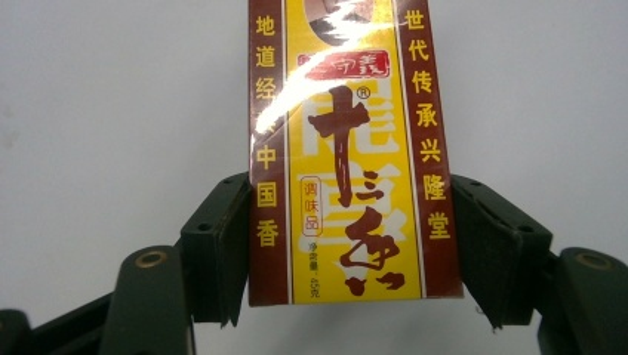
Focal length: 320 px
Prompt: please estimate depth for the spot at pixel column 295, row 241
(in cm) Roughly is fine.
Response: 8 centimetres.

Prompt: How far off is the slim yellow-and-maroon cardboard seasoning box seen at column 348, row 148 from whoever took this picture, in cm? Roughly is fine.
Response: 8 centimetres.

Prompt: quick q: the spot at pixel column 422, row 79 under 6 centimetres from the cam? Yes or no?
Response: No.

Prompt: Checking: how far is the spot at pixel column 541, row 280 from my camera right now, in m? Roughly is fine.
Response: 0.06 metres.

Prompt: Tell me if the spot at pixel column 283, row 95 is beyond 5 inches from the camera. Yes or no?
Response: No.

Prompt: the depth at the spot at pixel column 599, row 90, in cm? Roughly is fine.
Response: 15 centimetres.

